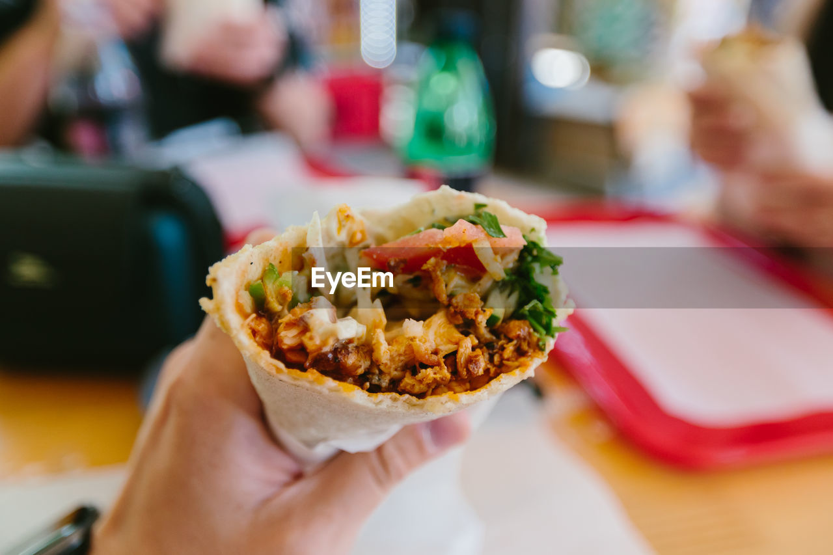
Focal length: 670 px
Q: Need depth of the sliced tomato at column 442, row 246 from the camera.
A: 175 mm
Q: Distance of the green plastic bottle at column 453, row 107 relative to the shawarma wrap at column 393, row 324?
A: 307 mm
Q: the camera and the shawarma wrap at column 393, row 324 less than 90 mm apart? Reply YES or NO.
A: NO
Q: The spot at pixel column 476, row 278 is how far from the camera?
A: 183 mm
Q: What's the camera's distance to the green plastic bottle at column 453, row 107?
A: 459 mm
